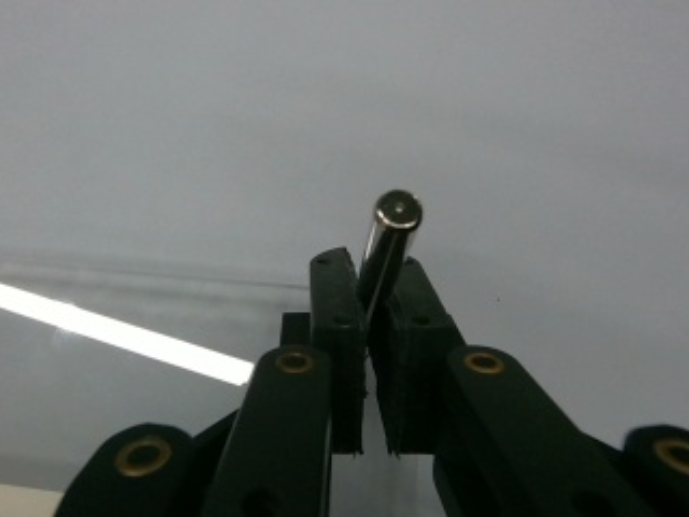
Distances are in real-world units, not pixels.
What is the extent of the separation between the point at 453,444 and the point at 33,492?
95mm

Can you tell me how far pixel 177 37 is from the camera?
0.170 meters

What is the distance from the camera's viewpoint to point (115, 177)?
0.141 metres

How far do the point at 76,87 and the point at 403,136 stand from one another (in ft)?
0.373

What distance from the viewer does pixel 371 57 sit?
17.3 cm

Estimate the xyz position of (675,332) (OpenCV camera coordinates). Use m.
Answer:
(0.093, 0.021, 0.136)

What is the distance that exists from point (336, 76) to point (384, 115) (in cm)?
2.4

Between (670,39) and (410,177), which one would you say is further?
(670,39)

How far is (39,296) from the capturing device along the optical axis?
123mm

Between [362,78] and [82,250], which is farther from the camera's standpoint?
[362,78]

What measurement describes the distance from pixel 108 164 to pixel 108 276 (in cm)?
3.9

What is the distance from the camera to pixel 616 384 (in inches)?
5.02

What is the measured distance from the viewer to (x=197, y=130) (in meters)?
0.152

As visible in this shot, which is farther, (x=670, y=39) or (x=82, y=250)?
(x=670, y=39)

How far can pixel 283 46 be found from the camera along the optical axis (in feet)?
0.565

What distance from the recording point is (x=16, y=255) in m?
0.127

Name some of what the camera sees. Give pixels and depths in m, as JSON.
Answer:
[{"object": "sheet", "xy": [26, 356], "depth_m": 0.115}]

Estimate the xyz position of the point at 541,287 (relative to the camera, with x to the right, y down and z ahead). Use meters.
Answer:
(0.057, 0.008, 0.138)
